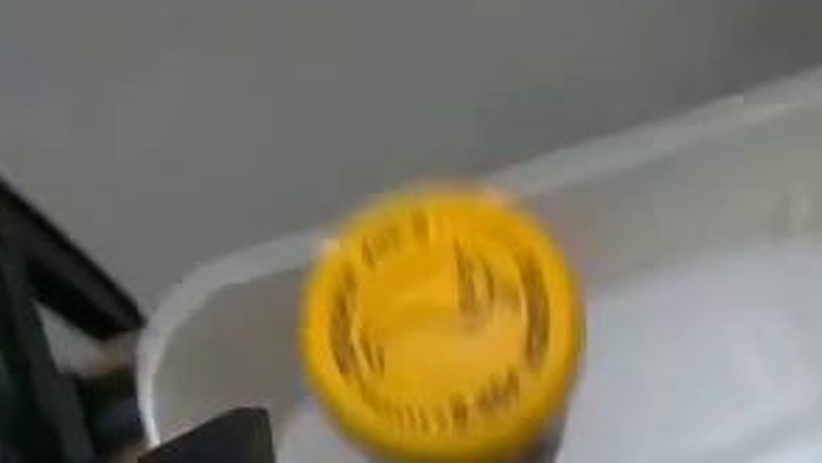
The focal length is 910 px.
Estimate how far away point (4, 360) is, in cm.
22.9
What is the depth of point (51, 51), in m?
1.333
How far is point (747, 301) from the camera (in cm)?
27.0
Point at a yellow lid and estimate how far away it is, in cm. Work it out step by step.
Pixel: (439, 318)
Endpoints: (301, 328), (582, 328)
Span in the image = 582 − 301 = 281 px
Actual span ≈ 4.8 cm
Depth = focal length × actual span / span in the image = 910 × 4.8 / 281 = 15.5 cm
